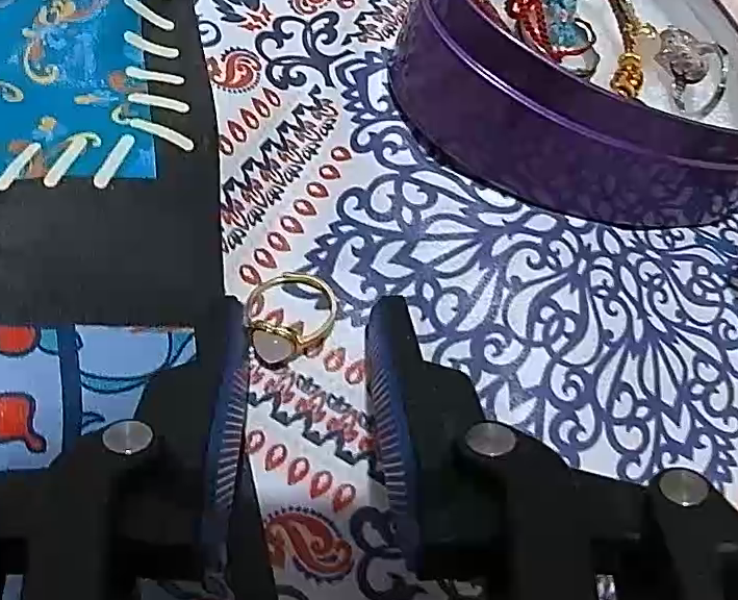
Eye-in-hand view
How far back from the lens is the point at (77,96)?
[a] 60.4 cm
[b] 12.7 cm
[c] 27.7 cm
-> [b]
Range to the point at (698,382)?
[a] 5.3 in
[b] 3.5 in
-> [a]
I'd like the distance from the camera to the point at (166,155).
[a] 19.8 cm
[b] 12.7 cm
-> [b]
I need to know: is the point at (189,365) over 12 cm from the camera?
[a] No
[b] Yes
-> [a]
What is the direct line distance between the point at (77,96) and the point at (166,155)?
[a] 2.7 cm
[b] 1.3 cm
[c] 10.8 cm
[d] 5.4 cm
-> [a]
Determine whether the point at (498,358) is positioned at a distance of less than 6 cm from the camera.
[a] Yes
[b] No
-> [b]
